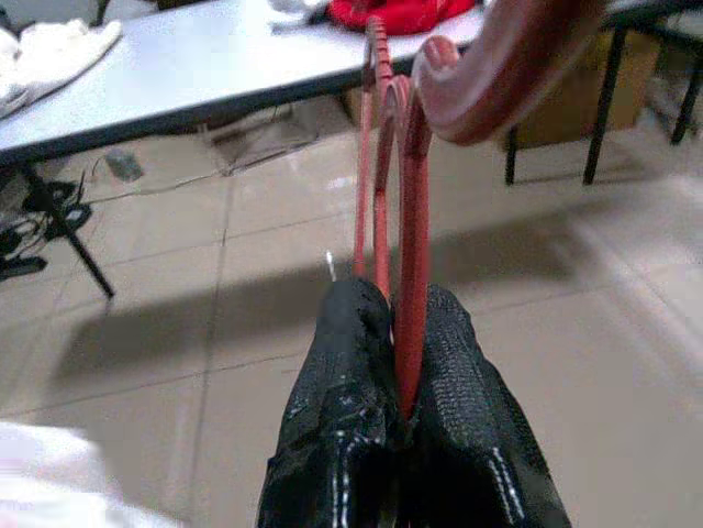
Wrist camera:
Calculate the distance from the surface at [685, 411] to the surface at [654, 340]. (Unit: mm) 164mm
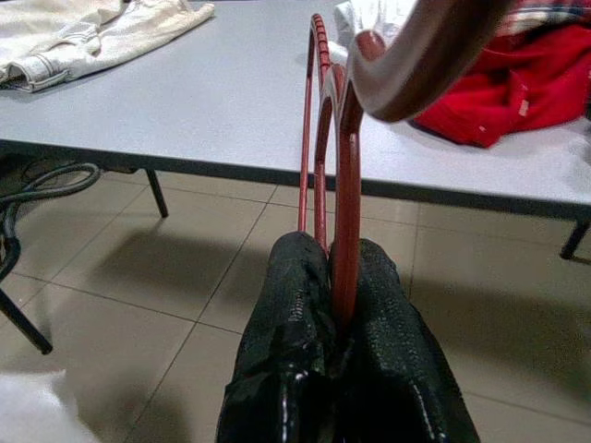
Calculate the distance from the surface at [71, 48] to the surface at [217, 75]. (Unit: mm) 228mm
